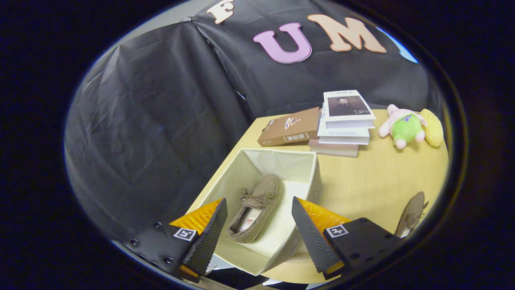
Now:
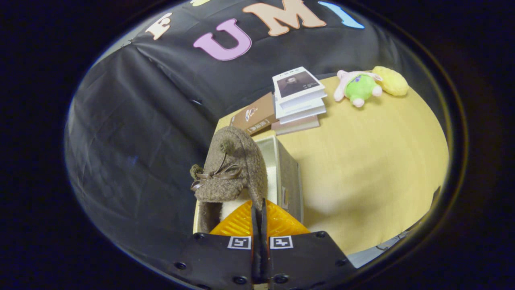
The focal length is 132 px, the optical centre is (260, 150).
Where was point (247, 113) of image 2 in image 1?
[288, 121]
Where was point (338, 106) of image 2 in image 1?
[380, 142]
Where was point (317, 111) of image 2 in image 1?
[359, 141]
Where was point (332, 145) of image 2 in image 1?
[361, 180]
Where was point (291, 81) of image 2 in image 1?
[342, 102]
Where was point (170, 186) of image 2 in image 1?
[182, 166]
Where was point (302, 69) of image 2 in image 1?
[356, 93]
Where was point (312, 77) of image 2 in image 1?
[364, 103]
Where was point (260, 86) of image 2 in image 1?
[307, 98]
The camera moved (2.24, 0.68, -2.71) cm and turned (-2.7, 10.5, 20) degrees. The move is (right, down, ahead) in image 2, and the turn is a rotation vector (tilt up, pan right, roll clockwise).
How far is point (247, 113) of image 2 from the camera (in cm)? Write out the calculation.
In image 1: (288, 121)
Lens distortion: too large to triangulate
Depth ≈ 58.0 cm
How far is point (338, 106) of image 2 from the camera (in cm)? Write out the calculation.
In image 1: (380, 142)
Lens distortion: too large to triangulate
Depth ≈ 40.5 cm
